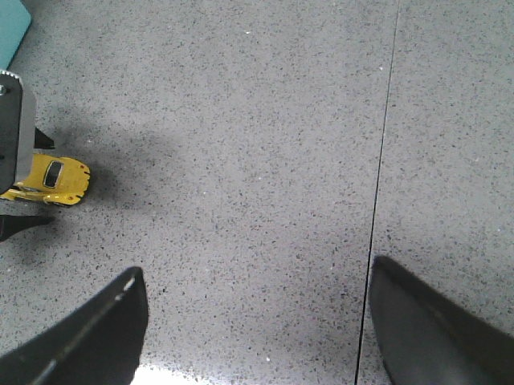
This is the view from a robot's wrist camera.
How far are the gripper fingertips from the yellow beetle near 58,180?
Estimated at 0.313 metres.
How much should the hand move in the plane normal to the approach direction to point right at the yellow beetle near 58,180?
Move 0.186 metres to the left and 0.056 metres down.
